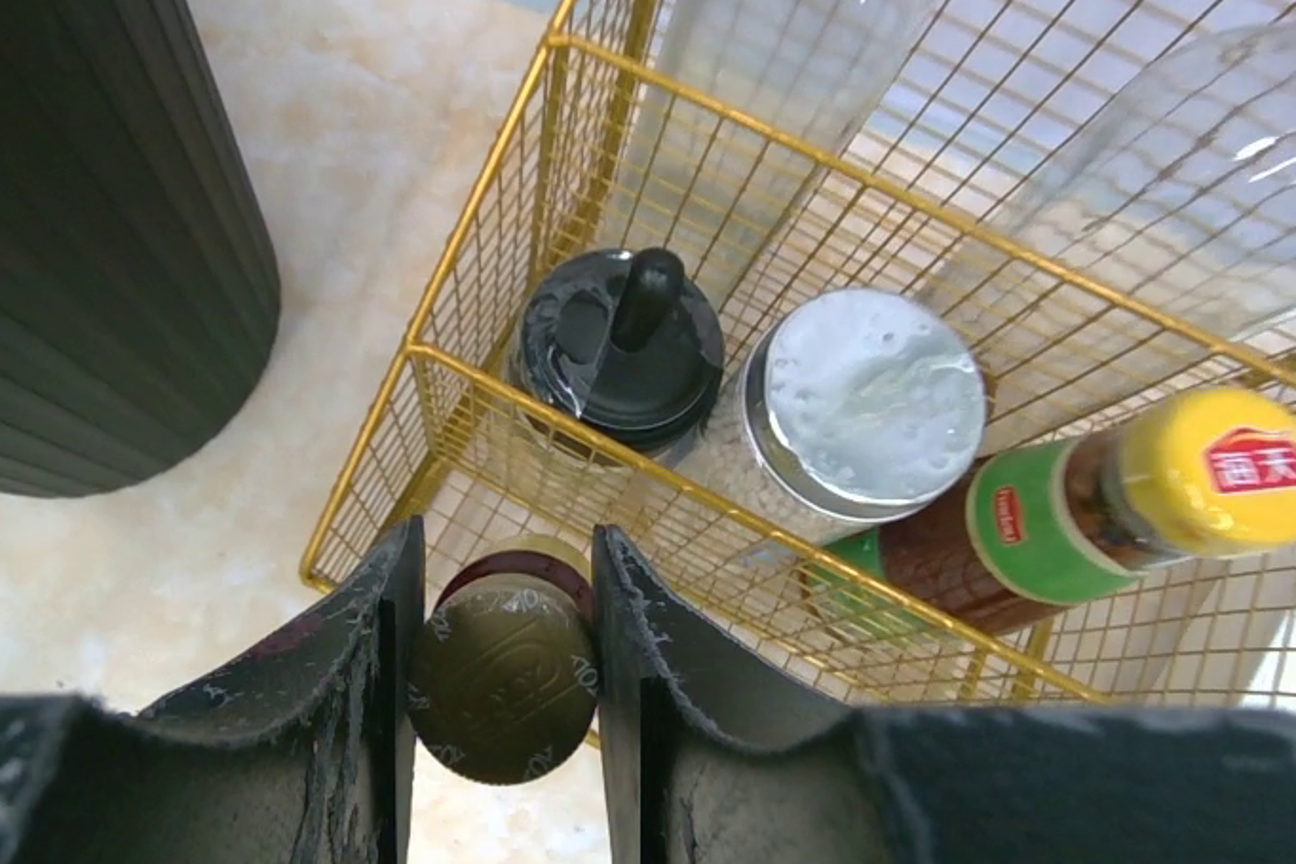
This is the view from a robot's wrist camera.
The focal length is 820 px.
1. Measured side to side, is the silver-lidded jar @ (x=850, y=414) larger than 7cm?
nope
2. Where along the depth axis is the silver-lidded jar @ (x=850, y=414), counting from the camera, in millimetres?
196mm, roughly.
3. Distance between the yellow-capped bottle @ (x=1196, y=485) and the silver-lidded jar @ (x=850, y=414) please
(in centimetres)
Estimated: 6.7cm.
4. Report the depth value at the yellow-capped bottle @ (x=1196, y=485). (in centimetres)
15.3cm or so.
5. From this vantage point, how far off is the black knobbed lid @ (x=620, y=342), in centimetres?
23.0cm from the camera.
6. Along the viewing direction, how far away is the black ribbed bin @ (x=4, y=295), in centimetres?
About 20.4cm from the camera.
